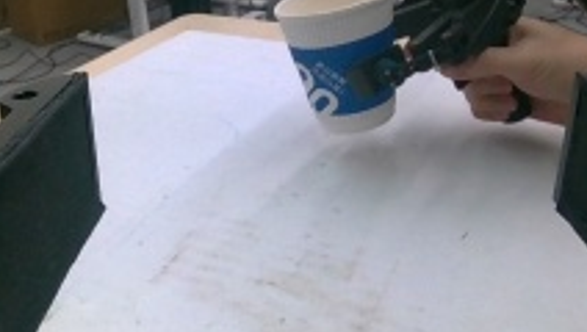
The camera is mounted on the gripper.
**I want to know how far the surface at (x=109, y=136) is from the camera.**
490 mm.

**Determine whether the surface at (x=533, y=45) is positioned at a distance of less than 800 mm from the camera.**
Yes.

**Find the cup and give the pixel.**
(x=344, y=62)

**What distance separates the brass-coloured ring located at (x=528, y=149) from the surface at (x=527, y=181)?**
Brass-coloured ring not visible.

